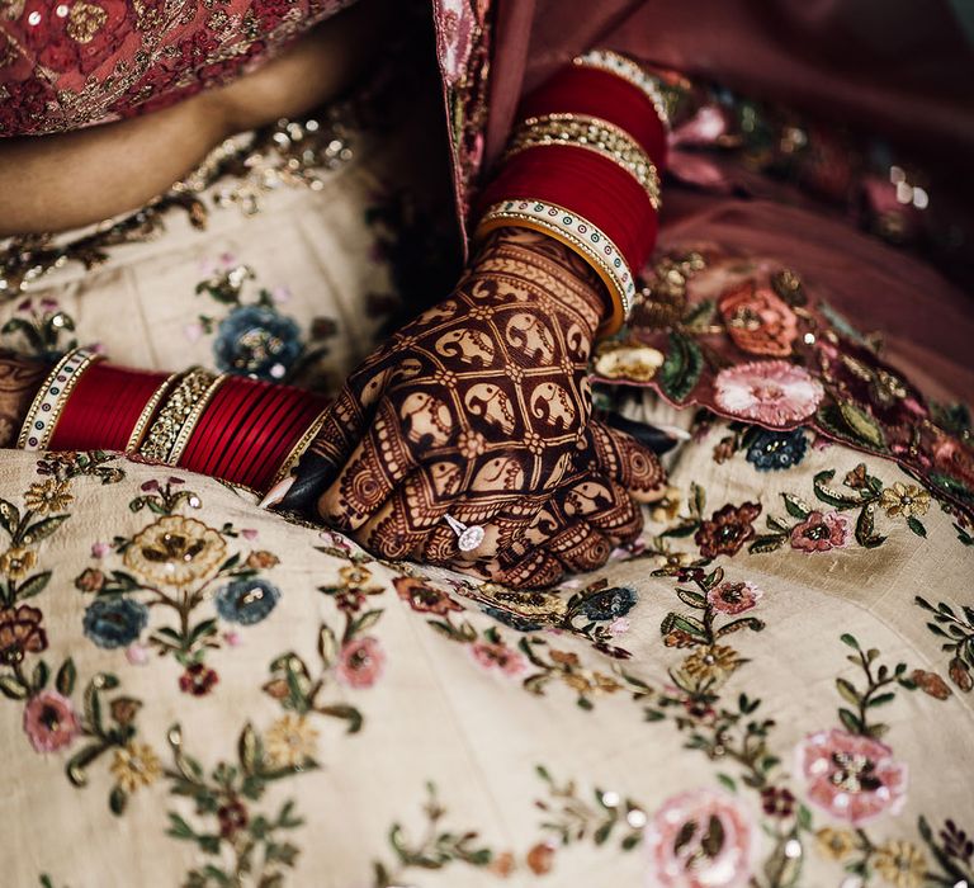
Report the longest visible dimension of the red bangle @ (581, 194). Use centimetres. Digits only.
6
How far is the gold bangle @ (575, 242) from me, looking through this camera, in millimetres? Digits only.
549
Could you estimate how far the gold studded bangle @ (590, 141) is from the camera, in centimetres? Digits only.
58
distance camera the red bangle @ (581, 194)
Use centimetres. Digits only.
56
